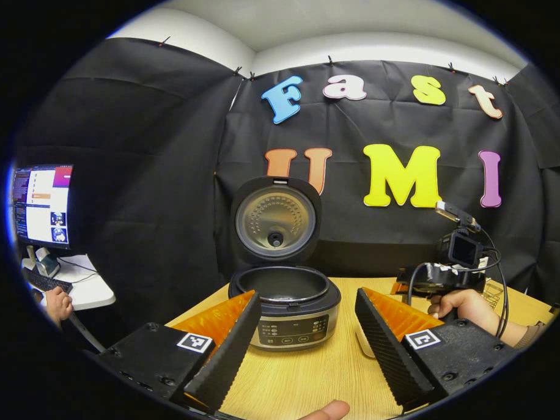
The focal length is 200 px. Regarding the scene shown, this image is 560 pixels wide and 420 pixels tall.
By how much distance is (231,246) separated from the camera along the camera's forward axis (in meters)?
0.93

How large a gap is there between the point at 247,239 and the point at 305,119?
72.7 cm

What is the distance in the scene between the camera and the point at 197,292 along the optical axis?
0.84 meters

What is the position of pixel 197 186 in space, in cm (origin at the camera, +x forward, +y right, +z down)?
(88.9, -40.8, -13.1)

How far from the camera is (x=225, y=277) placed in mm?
937

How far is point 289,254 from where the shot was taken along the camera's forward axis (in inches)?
18.65

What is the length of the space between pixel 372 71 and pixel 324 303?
113.2 centimetres

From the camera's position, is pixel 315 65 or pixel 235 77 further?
pixel 235 77

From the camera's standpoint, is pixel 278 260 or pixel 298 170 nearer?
pixel 278 260

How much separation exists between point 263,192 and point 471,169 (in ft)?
2.60

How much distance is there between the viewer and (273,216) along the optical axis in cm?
46.1

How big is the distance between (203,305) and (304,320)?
0.33 metres

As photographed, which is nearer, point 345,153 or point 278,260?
point 278,260

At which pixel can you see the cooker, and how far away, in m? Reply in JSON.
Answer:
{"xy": [292, 310], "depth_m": 0.260}

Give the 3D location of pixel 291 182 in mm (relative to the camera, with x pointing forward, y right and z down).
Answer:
(420, 25, -68)

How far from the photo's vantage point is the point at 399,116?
621 millimetres

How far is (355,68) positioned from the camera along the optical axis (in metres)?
0.71

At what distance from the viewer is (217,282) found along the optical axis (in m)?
0.94
